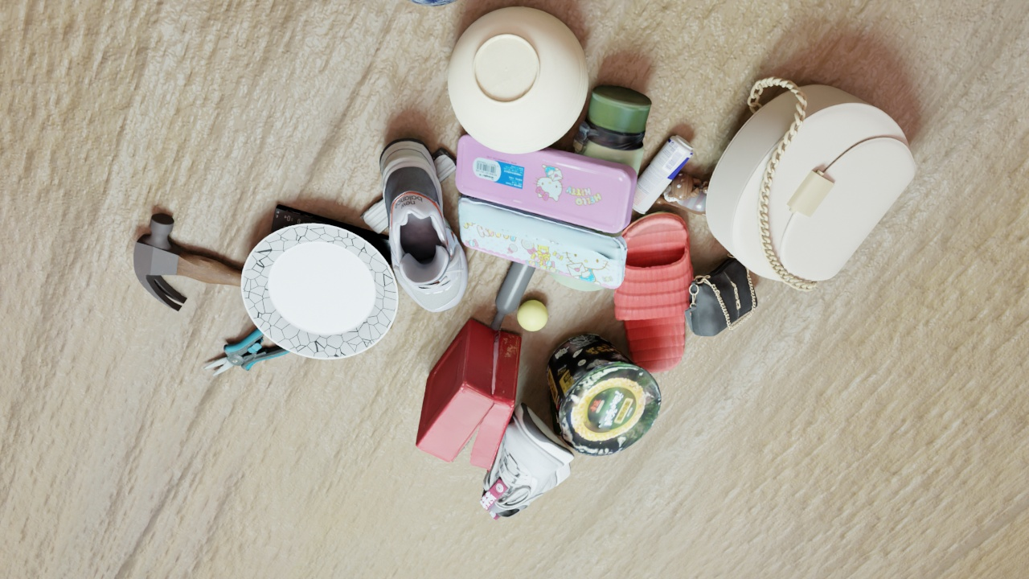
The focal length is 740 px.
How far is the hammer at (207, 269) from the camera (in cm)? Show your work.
Edges: (133, 261), (387, 248)
True size across the view ≈ 32.1 cm
Apparent size = √((387 − 133)² + (261 − 248)²) = 254 px
Depth = focal length × true size ÷ apparent size = 740 × 32.1 ÷ 254 = 93.5 cm
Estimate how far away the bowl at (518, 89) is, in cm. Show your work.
Edges: (518, 6), (518, 154)
True size across the view ≈ 15.0 cm
Apparent size = 154 − 6 = 148 px
Depth = focal length × true size ÷ apparent size = 740 × 15.0 ÷ 148 = 75.0 cm
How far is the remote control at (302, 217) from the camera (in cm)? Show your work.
Edges: (272, 218), (389, 249)
True size across the view ≈ 14.9 cm
Apparent size = √((389 − 272)² + (249 − 218)²) = 121 px
Depth = focal length × true size ÷ apparent size = 740 × 14.9 ÷ 121 = 91.1 cm
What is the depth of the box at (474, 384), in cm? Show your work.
Edges: (492, 328), (447, 462)
True size across the view ≈ 18.1 cm
Apparent size = √((492 − 447)² + (462 − 328)²) = 141 px
Depth = focal length × true size ÷ apparent size = 740 × 18.1 ÷ 141 = 95.0 cm
